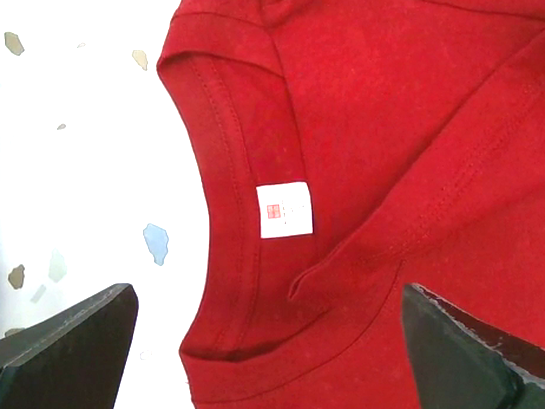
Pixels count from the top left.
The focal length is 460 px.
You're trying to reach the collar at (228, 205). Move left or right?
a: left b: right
a
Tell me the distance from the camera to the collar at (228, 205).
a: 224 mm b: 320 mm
a
